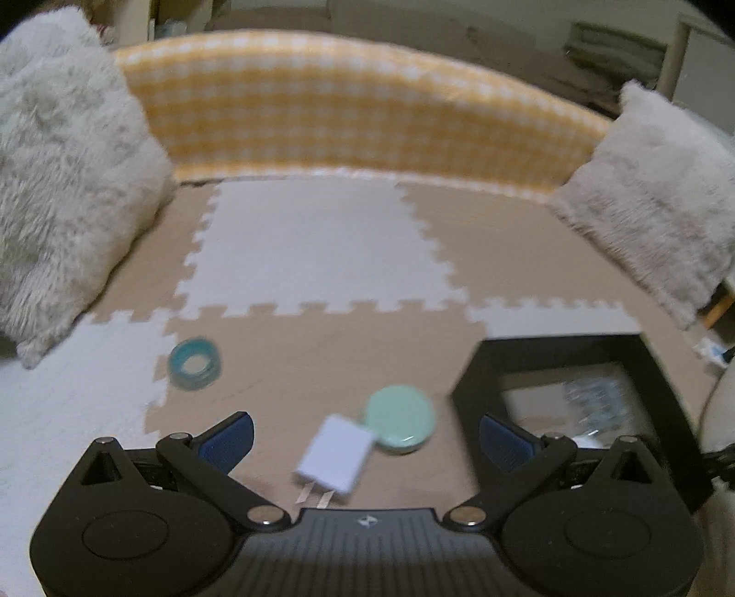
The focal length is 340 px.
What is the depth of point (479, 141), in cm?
47.3
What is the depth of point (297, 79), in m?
0.35
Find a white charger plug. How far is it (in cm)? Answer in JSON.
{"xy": [336, 455], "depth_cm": 19.9}
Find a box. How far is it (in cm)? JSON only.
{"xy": [561, 342], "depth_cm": 23.9}
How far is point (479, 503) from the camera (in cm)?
6.4
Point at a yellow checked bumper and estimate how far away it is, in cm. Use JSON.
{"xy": [349, 110], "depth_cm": 41.0}
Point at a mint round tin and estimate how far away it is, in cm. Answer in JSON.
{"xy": [400, 425], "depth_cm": 22.9}
